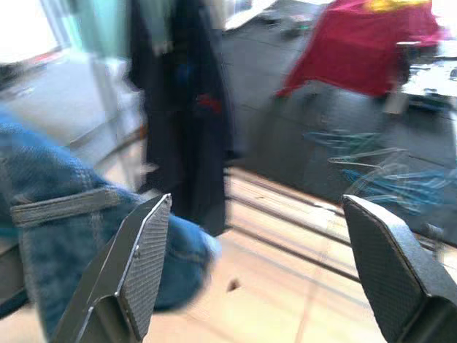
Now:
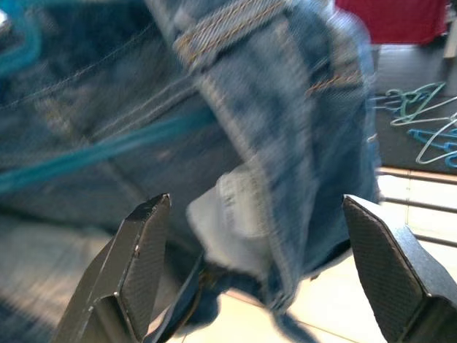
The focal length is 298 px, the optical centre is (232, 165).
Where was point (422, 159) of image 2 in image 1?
hidden
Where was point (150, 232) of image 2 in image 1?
on the gripper
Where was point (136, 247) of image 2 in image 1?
on the gripper
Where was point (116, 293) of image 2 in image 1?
on the gripper
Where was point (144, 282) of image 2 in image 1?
on the gripper
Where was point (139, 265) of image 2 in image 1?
on the gripper
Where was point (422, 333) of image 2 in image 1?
on the gripper
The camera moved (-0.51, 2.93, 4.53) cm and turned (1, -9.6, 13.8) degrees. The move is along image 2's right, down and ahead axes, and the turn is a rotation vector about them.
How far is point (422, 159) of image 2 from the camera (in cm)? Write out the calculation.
In image 1: hidden, so can't triangulate
Estimated depth ≈ 97.7 cm
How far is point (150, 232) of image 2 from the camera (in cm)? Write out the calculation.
In image 1: it moves with the camera, so can't triangulate
Estimated depth ≈ 8.6 cm
